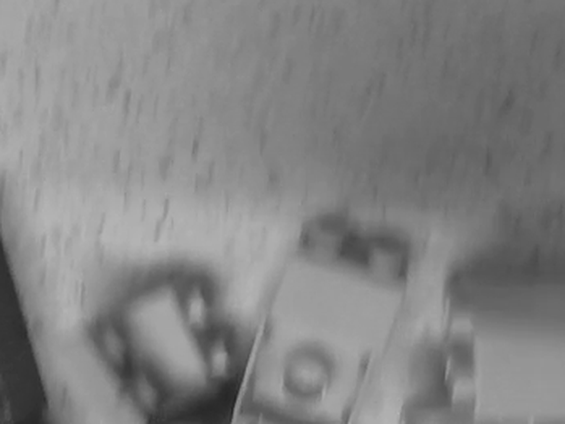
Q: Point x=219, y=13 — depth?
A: The camera is separated from point x=219, y=13 by 178 mm.
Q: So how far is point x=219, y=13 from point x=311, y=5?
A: Point x=311, y=5 lies at a distance from point x=219, y=13 of about 25 mm.
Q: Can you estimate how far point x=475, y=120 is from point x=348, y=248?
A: A straight line from point x=348, y=248 to point x=475, y=120 would be 47 mm long.
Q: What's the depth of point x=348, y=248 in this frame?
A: The depth at point x=348, y=248 is 176 mm.
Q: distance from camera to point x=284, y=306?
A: In this image, the depth of point x=284, y=306 is roughly 165 mm.
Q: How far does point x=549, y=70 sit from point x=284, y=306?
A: Point x=284, y=306 and point x=549, y=70 are 91 mm apart.
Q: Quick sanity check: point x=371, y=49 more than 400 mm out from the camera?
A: No.
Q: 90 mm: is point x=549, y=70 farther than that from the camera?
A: Yes.
